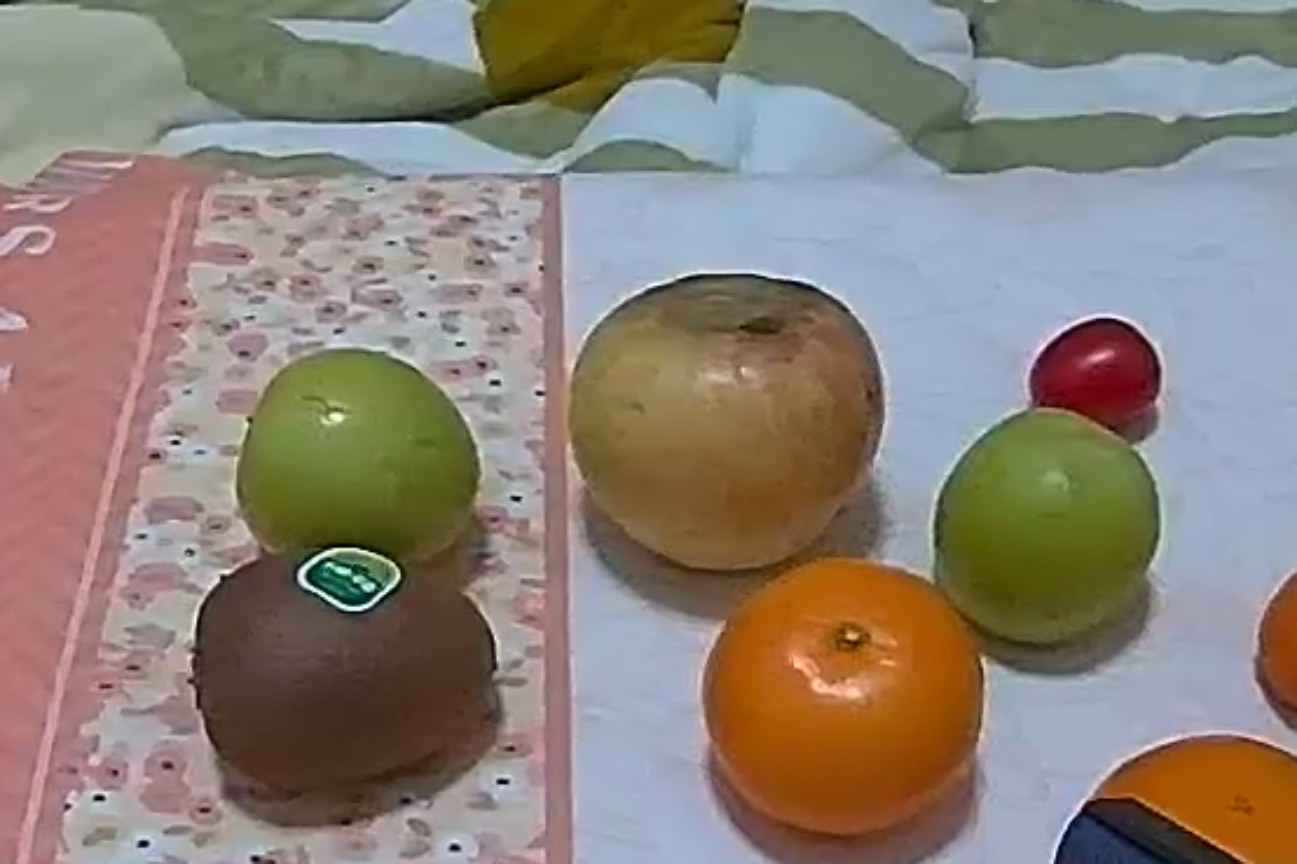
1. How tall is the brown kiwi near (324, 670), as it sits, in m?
0.040
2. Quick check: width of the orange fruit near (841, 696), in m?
0.057
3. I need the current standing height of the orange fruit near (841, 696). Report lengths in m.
0.044
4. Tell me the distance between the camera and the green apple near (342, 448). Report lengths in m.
0.389
